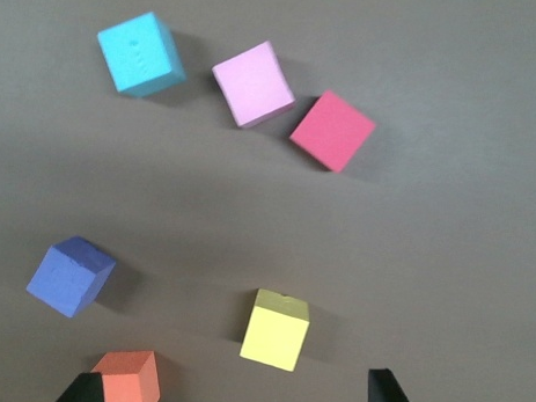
In this picture, how far from the camera is the red block located at (x=129, y=372)?
Options: 233mm | 491mm
491mm
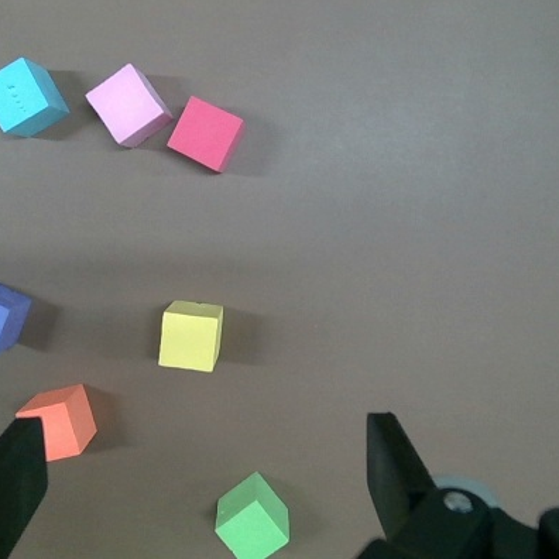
In this picture, how far from the camera is the pinkish-red block located at (x=206, y=134)?
Options: 181mm | 320mm | 568mm
568mm
